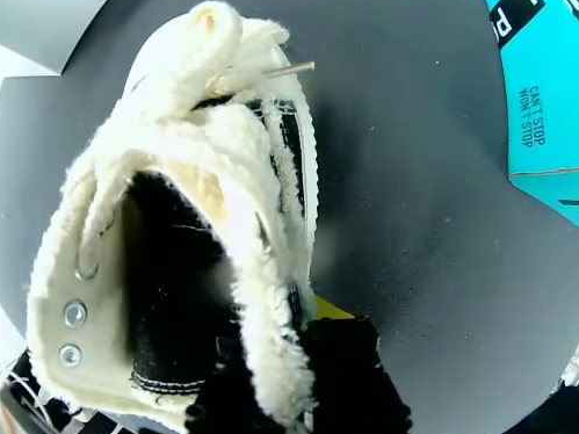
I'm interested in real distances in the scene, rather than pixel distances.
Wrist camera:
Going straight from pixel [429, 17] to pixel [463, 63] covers 1.8 in.
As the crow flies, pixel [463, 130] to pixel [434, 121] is 1.0 in.
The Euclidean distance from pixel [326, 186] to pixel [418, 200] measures 2.2 in.
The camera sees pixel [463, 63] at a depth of 4.7 in.
